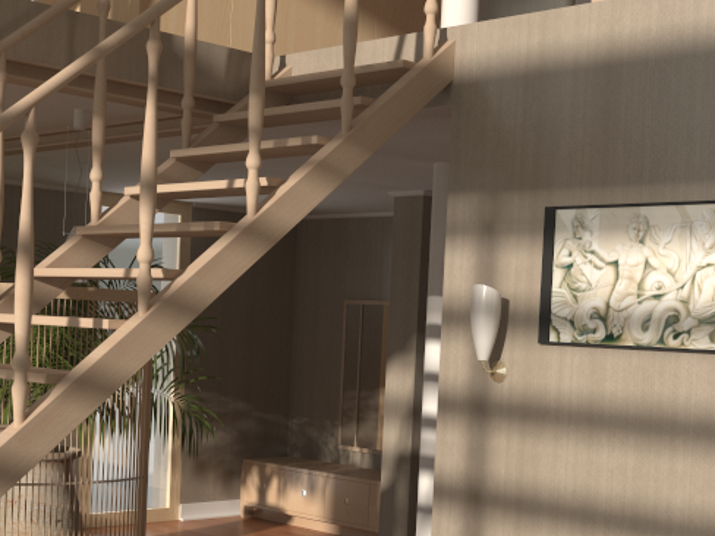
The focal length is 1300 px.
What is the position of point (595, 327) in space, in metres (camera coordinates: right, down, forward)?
(0.82, 0.21, 4.47)

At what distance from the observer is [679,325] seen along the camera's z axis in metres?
4.24

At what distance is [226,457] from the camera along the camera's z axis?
10067mm

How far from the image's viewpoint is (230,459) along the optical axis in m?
10.1

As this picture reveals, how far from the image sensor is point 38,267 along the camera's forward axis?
486 centimetres

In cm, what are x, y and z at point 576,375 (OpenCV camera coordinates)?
(77, 38, 453)

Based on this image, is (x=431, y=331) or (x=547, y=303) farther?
(x=431, y=331)

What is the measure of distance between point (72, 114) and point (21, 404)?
2.80 meters

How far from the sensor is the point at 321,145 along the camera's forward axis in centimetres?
467

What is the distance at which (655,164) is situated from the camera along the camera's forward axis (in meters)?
4.37

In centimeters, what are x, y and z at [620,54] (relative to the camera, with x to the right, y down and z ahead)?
(90, -72, 450)

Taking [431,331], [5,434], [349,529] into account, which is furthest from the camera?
[349,529]

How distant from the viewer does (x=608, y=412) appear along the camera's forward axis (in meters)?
4.43

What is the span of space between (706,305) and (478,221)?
1023 millimetres

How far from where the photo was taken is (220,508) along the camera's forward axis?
394 inches

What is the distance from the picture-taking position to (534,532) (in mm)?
4611

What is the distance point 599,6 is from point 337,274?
5816 millimetres

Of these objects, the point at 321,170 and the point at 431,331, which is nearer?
the point at 321,170

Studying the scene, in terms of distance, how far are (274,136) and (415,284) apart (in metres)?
2.30

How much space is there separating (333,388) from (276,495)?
99 cm

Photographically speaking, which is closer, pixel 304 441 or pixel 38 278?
pixel 38 278

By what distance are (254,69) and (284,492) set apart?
5793 mm

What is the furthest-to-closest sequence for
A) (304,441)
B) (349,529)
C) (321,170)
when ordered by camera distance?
(304,441) → (349,529) → (321,170)
